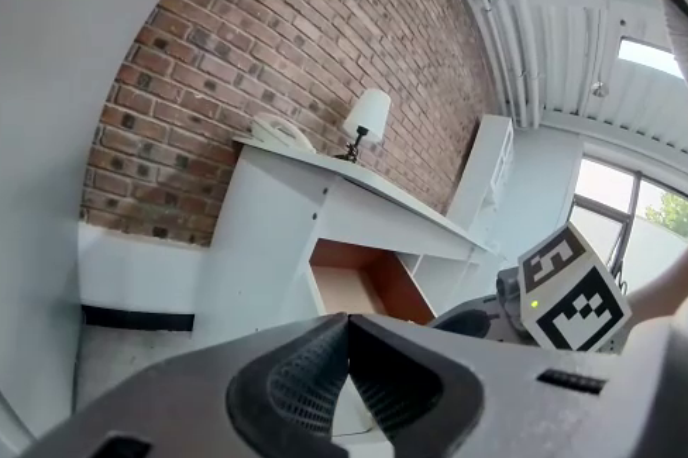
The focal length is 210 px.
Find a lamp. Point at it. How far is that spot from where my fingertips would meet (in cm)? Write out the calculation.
Where the fingertips would meet: at (356, 310), depth ≈ 11.0 cm
Lamp: at (365, 124), depth ≈ 72.0 cm
Forward = object depth - fingertip depth = 72.0 - 11.0 = 61.0 cm
Right of the fingertips ≈ 7.7 cm
Down from the fingertips ≈ -36.6 cm
Straight-line distance = sqrt(forward^2 + right^2 + down^2) = sqrt(61.0^2 + 7.7^2 + (-36.6)^2) = 71.6 cm
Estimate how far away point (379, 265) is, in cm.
51.1
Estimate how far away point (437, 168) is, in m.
1.48
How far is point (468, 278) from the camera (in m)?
0.99
